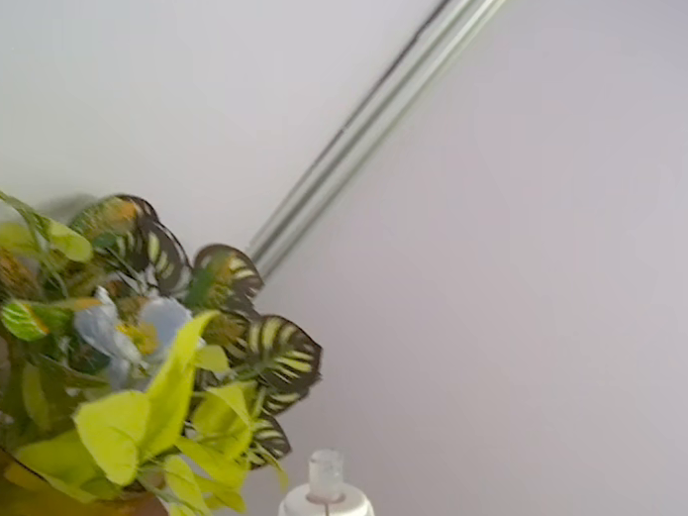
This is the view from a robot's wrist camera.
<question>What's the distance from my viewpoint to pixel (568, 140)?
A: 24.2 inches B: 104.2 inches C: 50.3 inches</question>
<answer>A</answer>
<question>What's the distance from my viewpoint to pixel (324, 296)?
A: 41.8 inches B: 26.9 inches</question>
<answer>B</answer>
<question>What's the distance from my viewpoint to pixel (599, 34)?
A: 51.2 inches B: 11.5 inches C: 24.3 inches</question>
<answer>C</answer>
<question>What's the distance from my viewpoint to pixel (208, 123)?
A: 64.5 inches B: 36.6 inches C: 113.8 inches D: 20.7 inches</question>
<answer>D</answer>
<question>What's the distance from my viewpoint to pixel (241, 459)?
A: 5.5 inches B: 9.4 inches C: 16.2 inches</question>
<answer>C</answer>
